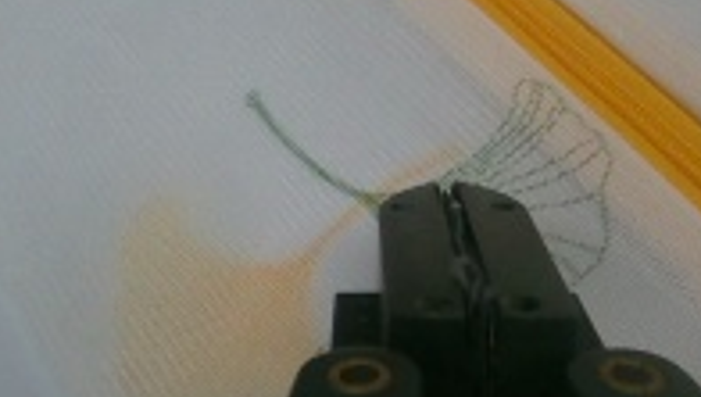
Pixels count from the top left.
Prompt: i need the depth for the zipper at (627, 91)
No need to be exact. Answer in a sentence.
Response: From the viewpoint of this photo, the zipper at (627, 91) is 12 cm away.

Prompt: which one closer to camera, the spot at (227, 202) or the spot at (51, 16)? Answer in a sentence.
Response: Measured from the camera, the closer of the spot at (227, 202) and the spot at (51, 16) is the spot at (227, 202).

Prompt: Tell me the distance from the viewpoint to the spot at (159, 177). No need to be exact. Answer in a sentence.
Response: The estimated depth of the spot at (159, 177) from the camera is 13 cm.

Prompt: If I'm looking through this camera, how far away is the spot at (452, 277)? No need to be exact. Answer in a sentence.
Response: The estimated depth of the spot at (452, 277) from the camera is 8 cm.

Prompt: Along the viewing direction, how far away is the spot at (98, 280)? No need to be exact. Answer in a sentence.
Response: Relative to the camera, the spot at (98, 280) sits at a depth of 12 cm.

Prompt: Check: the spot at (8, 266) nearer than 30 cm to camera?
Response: yes

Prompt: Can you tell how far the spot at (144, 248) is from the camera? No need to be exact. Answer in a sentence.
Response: In this image, the depth of the spot at (144, 248) is roughly 12 cm.

